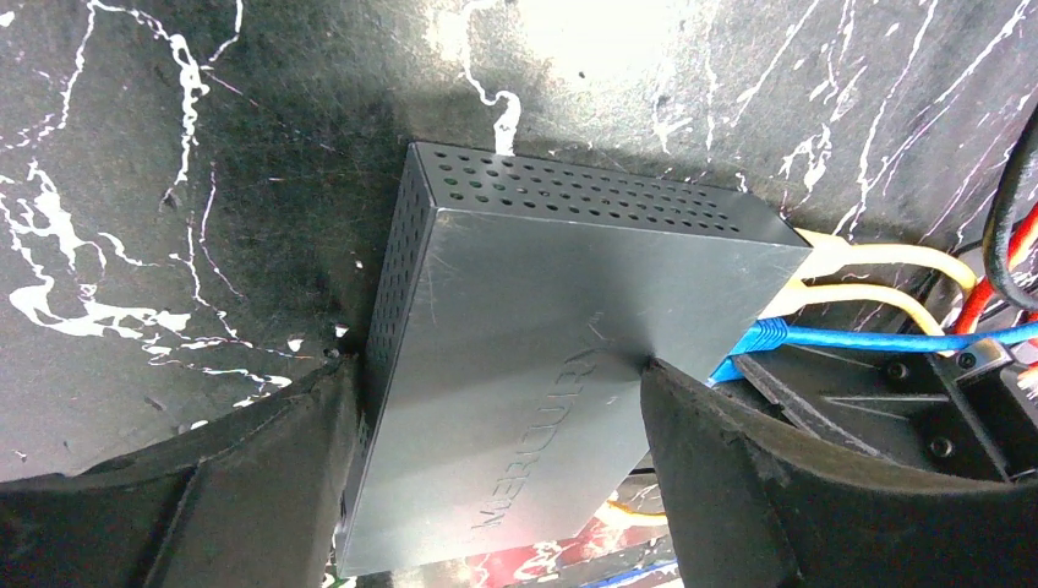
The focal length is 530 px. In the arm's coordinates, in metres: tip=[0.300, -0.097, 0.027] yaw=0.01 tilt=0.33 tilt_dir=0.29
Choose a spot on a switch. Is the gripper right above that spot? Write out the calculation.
Switch: pixel (551, 355)
Spot straight below the gripper: (500, 362)
Gap right in the picture ≈ 0.008 m
Gap up in the picture ≈ 0.016 m
Picture right, in the arm's axes = (cos(yaw), sin(yaw)) = (cos(0.01), sin(0.01)) = (1.000, 0.010)
Picture up, in the arm's axes = (-sin(yaw), cos(yaw)) = (-0.010, 1.000)
Move = gap right × picture right + gap up × picture up = 0.008 × (1.000, 0.010) + 0.016 × (-0.010, 1.000) = (0.008, 0.016) m
New position = tip + move = (0.300, -0.097) + (0.008, 0.016) = (0.308, -0.081) m
Length of the move = √(0.008² + 0.016²) = 0.018 m
Lined up (within 0.02 m)? 0.018 < 0.02, so yes
